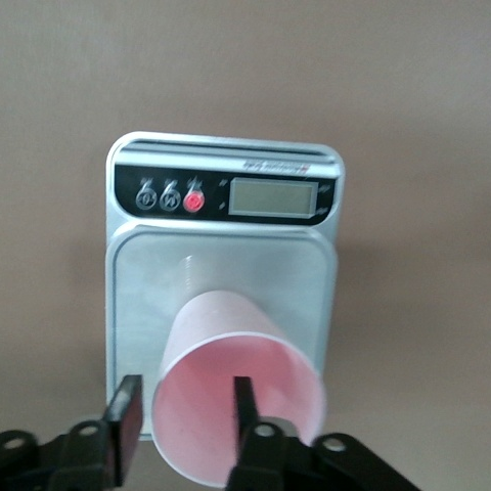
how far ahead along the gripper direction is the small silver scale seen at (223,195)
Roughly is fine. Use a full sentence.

The gripper's remaining advance to be level with the small silver scale seen at (223,195) is 9 cm.

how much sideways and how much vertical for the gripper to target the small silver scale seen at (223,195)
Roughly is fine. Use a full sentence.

Centering the claw on the small silver scale seen at (223,195) means moving it 2 cm to the right and 9 cm up.

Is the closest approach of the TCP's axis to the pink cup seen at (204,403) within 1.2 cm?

No

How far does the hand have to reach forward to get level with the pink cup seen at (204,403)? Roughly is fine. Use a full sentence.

The remaining forward travel before the fingers are even with the pink cup seen at (204,403) is 5 cm.

